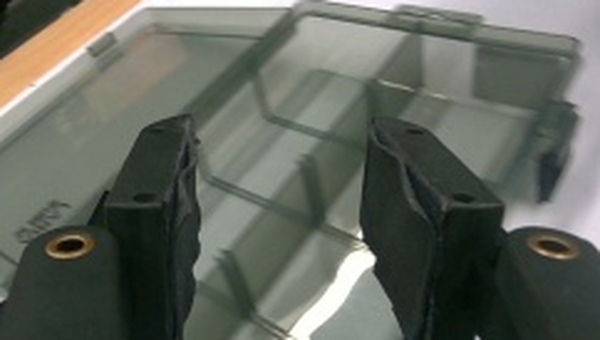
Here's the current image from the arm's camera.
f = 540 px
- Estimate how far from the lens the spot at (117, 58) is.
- 0.347 m.
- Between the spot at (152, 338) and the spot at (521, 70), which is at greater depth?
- The spot at (521, 70).
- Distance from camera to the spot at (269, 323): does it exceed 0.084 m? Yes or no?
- Yes.
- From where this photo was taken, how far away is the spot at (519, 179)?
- 0.198 m.
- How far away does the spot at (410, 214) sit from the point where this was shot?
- 0.089 m.
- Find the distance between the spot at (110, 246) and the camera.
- 0.072 m.
